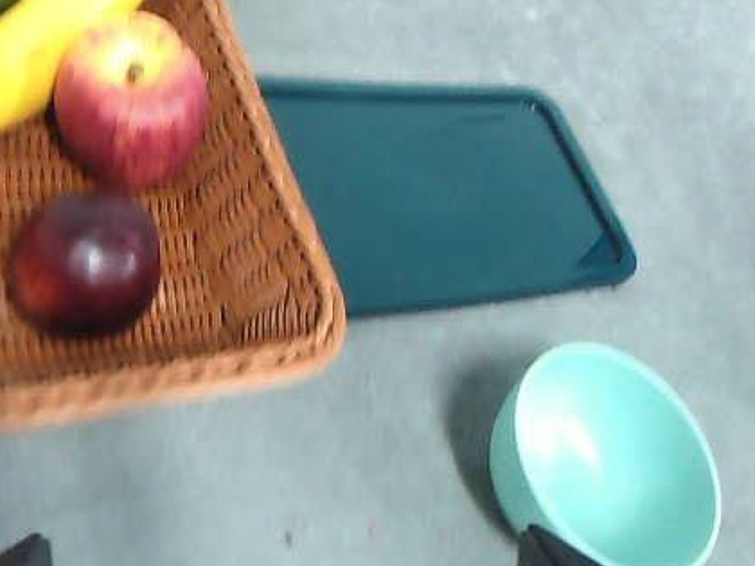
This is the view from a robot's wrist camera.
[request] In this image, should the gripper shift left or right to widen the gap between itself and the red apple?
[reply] right
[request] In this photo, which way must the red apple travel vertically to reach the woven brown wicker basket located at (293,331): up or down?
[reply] down
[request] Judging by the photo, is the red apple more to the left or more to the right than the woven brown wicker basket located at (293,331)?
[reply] left
